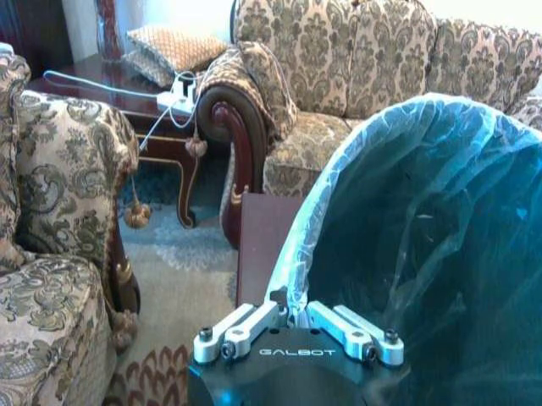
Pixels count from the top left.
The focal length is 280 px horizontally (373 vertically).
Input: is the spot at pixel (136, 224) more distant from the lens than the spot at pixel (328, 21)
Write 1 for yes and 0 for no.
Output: 0
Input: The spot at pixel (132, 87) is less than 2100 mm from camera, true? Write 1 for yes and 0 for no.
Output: 1
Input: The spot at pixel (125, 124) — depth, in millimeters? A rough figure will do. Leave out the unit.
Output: 900
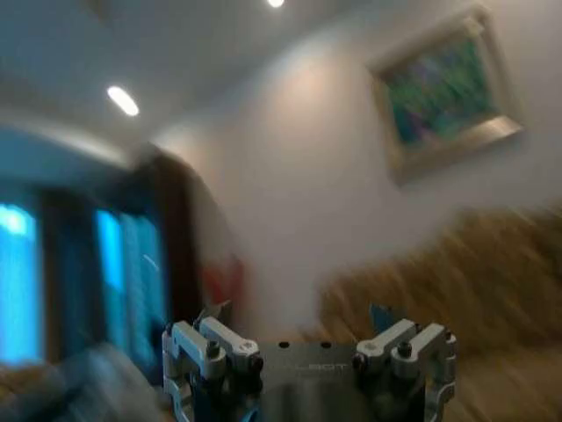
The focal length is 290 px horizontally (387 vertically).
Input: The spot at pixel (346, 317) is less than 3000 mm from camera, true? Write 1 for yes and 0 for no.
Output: 1
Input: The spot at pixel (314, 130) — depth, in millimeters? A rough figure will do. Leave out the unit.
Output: 2326
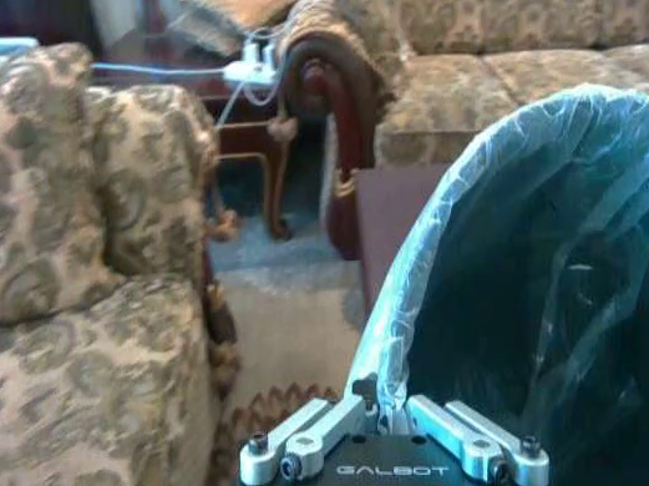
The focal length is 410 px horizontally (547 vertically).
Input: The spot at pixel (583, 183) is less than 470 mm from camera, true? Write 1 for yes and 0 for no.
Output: 1
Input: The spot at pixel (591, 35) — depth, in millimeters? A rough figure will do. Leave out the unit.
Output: 1733
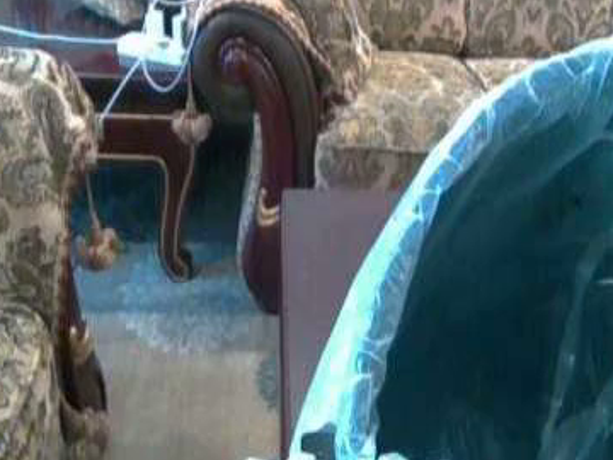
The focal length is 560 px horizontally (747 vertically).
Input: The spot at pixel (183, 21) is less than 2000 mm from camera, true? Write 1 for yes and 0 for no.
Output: 1
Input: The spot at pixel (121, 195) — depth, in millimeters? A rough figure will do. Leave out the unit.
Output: 1584
